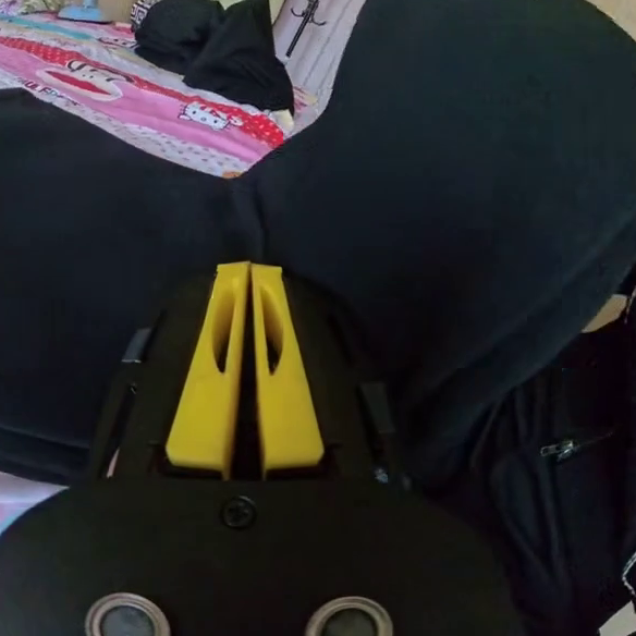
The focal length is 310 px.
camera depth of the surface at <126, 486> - 4.7 cm
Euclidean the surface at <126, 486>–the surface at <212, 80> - 85.0 cm
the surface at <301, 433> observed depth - 7.1 cm
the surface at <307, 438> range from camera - 7.0 cm
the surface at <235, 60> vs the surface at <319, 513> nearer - The surface at <319, 513>
